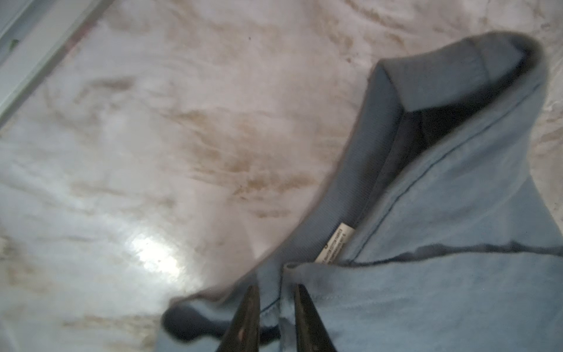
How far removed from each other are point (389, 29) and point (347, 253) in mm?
99

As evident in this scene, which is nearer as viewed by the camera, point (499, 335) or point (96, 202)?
point (96, 202)

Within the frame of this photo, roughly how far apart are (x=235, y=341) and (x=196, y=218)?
0.158ft

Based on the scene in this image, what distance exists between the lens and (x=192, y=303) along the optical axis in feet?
0.303

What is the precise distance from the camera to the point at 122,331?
0.293 ft

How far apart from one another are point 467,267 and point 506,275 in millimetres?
29

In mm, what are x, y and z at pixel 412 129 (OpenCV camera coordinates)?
(62, -20, 96)

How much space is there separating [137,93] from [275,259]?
87 mm

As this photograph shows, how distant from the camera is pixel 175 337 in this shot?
0.297 ft

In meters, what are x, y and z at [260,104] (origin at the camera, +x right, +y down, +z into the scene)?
(-0.009, -0.029, 0.088)

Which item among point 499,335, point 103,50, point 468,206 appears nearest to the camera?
point 103,50

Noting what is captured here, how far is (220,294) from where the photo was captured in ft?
0.317

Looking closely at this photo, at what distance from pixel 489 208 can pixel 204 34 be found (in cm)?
15.2

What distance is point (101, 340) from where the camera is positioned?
0.088 metres

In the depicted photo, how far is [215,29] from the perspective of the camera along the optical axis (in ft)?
0.261

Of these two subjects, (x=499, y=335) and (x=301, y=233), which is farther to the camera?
(x=499, y=335)

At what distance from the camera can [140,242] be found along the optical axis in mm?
85

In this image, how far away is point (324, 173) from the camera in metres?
0.099

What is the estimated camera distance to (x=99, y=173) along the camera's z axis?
0.256ft

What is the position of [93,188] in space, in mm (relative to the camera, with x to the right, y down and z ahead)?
(-76, 5, 78)

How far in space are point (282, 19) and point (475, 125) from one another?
0.087m

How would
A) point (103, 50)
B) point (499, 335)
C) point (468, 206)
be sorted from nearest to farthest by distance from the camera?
point (103, 50) < point (468, 206) < point (499, 335)
